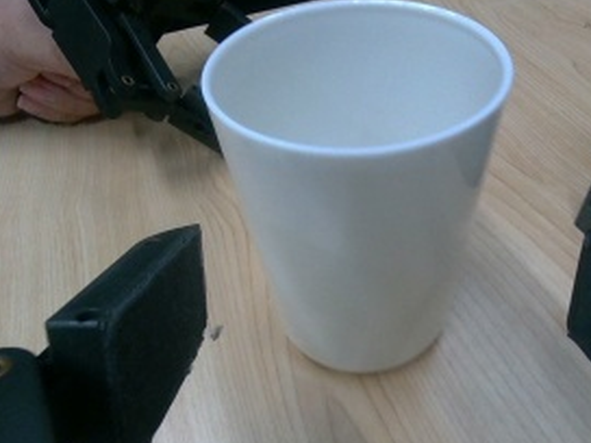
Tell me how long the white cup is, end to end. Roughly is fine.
0.11m
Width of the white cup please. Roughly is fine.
0.06m
